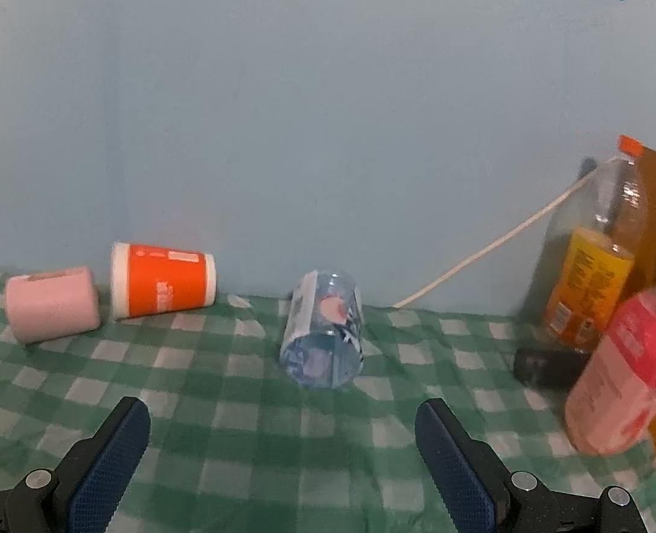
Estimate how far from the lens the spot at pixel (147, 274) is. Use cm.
It's roughly 34.8 centimetres from the lens.

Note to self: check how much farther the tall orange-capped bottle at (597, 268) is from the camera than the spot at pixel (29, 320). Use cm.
5.5 centimetres behind.

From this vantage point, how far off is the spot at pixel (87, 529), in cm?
5.3 centimetres or so.

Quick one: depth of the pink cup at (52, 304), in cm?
It's about 29.5 centimetres away.

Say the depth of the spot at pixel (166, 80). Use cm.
Roughly 33.8 centimetres.

